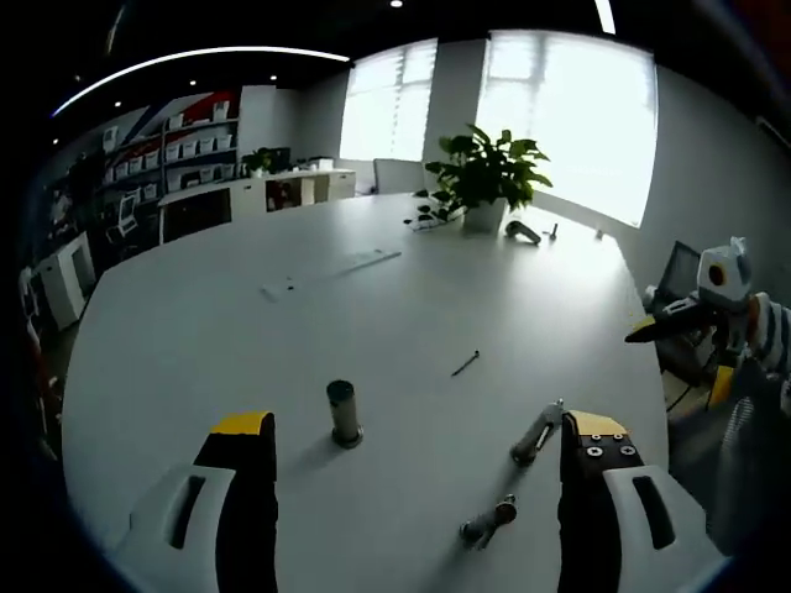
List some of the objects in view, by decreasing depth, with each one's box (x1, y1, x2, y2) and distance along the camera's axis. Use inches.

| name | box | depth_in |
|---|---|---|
| white storage bin | [221, 163, 236, 179] | 133.0 |
| white storage bin | [216, 135, 232, 151] | 119.9 |
| green potted plant | [242, 147, 272, 178] | 90.7 |
| green potted plant | [415, 124, 552, 232] | 28.5 |

